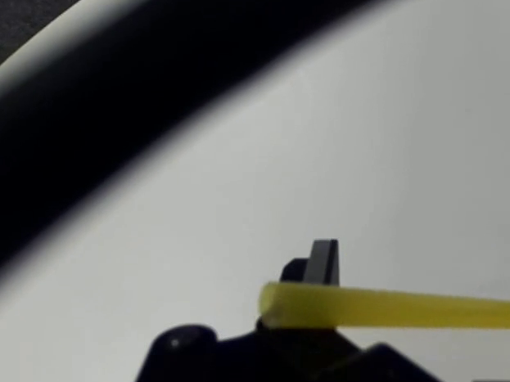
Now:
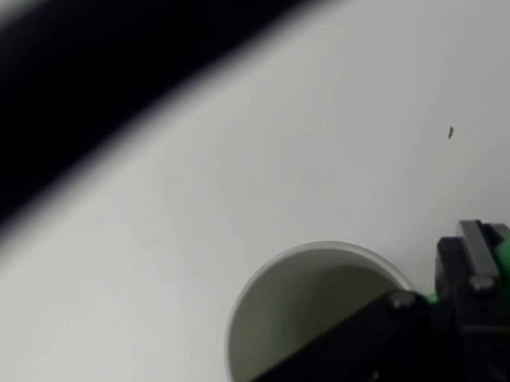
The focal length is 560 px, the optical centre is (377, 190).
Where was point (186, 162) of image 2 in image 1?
[422, 129]
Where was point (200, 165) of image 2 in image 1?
[438, 133]
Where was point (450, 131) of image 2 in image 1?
out of view
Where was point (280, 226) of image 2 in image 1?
out of view
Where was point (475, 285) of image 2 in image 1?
on the gripper
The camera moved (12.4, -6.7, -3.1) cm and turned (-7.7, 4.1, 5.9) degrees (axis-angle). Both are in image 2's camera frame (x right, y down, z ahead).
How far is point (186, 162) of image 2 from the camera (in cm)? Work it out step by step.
Same point in image 1: (422, 129)
Lens distortion: small
With the camera's turn undone = (422, 129) rotated by (7.7, -4.1, -5.9) degrees = (372, 49)
Shift in x = 372 − 186 = 186 px
Pixels from centre = 372 − 377 = -5 px
Depth = (focal length × move right − pixels from centre × move ahead) / shift = (560 × 12.4 − (-5) × (-3.1)) / 186 = (6944 − 15.5) / 186 = 6928.5 / 186 = 37.2 cm
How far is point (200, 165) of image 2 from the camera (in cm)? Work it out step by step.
Same point in image 1: (438, 133)
Lens distortion: small
With the camera's turn undone = (438, 133) rotated by (7.7, -4.1, -5.9) degrees = (388, 52)
Shift in x = 388 − 200 = 188 px
Pixels from centre = 388 − 377 = 11 px
Depth = (focal length × move right − pixels from centre × move ahead) / shift = (560 × 12.4 − 11 × (-3.1)) / 188 = (6944 − (-34.1)) / 188 = 6978.1 / 188 = 37.1 cm
